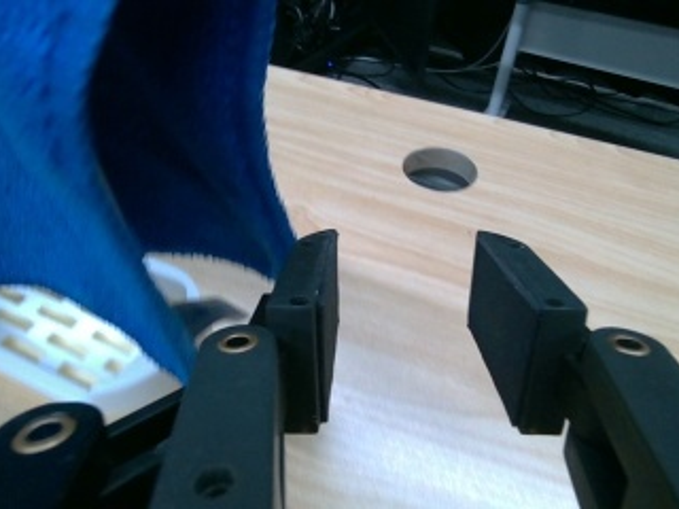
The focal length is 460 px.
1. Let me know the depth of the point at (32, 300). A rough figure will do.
about 22cm
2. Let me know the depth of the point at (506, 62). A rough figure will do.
about 137cm
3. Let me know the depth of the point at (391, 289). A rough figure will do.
about 23cm
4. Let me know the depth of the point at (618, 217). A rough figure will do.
about 27cm
